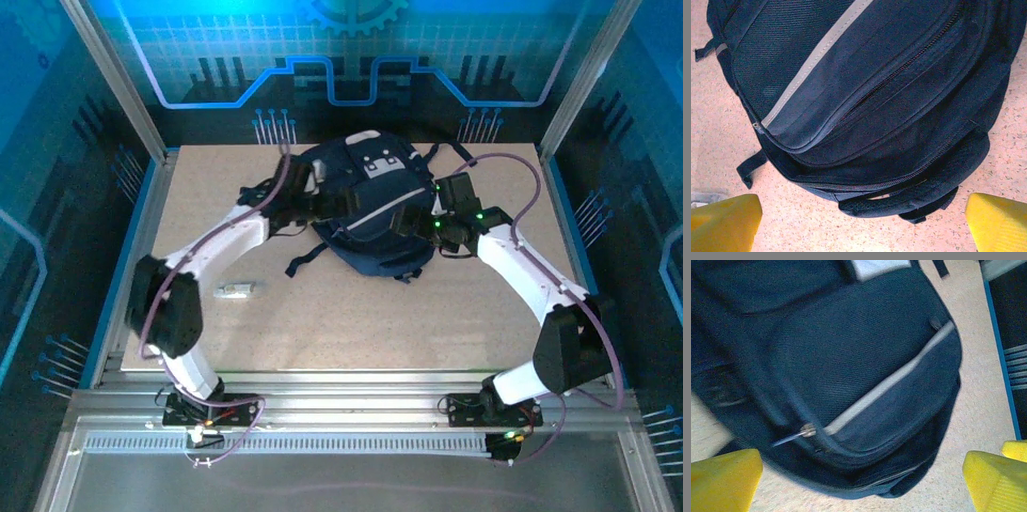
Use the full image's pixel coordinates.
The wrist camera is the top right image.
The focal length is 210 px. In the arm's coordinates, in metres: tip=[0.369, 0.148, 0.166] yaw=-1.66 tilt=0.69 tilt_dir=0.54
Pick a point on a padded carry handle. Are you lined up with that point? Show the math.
Padded carry handle: pixel (901, 202)
Where the gripper would land if it went straight down: (906, 177)
Gap right in the image ≈ -0.009 m
Gap up in the image ≈ -0.023 m
Image right, in the arm's axes = (cos(yaw), sin(yaw)) = (cos(-1.66), sin(-1.66)) = (-0.089, -0.996)
Image up, in the arm's axes = (-sin(yaw), cos(yaw)) = (0.996, -0.089)
Move = gap right × image right + gap up × image up = -0.009 × (-0.089, -0.996) + (-0.023) × (0.996, -0.089) = (-0.022, 0.011) m
Target = tip + move = (0.369, 0.148) + (-0.022, 0.011) = (0.347, 0.159) m
Distance to move = √((-0.022)² + 0.011²) = 0.025 m
Lined up (within 0.02 m)? 0.025 ≥ 0.02, so no
